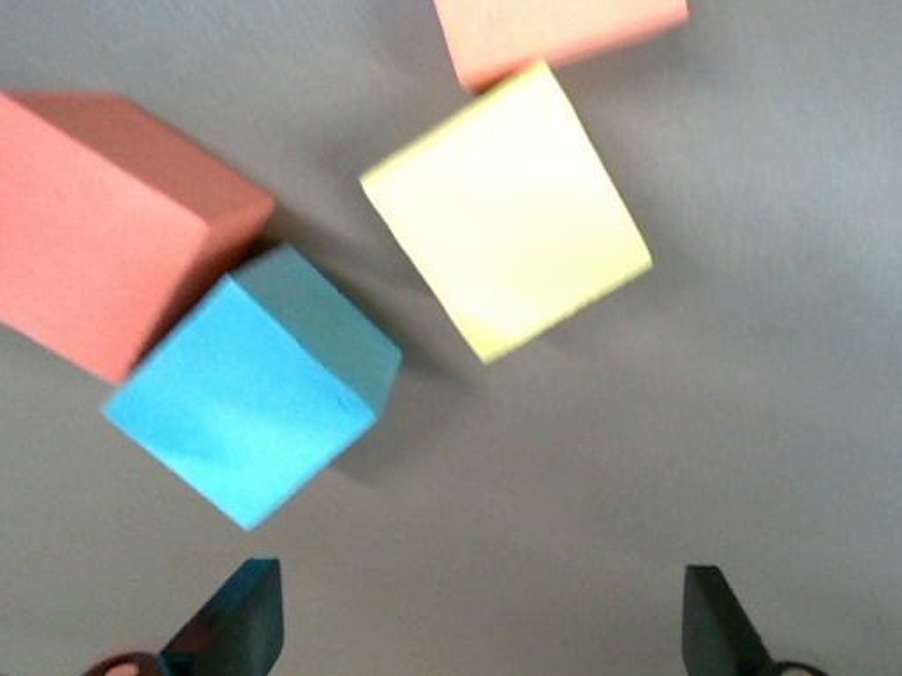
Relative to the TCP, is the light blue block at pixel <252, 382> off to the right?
nope
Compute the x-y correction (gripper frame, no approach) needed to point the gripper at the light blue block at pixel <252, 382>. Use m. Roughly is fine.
0.07 m left, then 0.05 m up
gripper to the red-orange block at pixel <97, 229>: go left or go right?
left
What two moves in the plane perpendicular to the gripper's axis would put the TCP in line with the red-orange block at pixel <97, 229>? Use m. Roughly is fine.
0.11 m left, then 0.09 m up
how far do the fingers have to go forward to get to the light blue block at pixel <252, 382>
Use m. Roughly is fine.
0.04 m
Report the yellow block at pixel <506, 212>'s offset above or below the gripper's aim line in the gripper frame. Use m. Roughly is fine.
0.10 m up
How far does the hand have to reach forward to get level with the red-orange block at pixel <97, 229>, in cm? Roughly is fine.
3 cm
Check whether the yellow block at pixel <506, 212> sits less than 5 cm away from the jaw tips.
nope
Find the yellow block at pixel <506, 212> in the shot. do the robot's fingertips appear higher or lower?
lower
